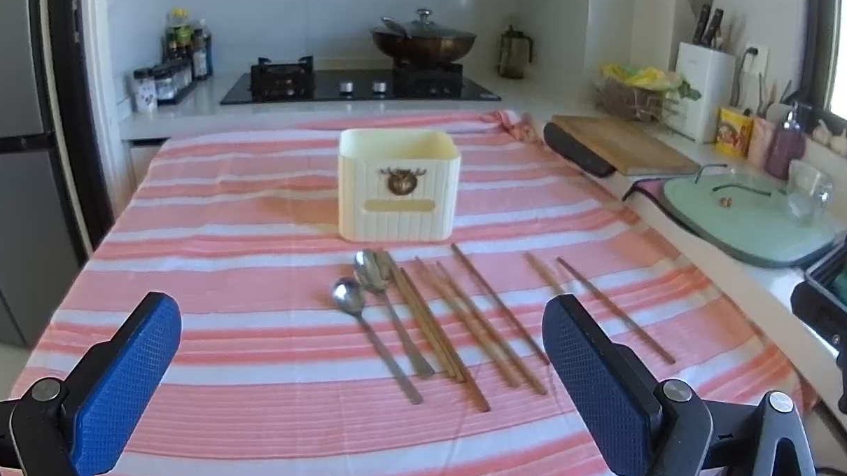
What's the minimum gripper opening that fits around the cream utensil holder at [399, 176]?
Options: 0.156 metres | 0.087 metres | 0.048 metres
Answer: 0.156 metres
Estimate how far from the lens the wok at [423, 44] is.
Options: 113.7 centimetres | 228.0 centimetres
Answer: 113.7 centimetres
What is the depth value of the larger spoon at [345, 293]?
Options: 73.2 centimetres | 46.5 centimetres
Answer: 46.5 centimetres
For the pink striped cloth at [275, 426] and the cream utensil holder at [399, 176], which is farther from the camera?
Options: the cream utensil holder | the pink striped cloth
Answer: the cream utensil holder
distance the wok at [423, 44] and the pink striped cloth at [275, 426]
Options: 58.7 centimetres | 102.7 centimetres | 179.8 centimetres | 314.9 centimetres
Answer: 102.7 centimetres
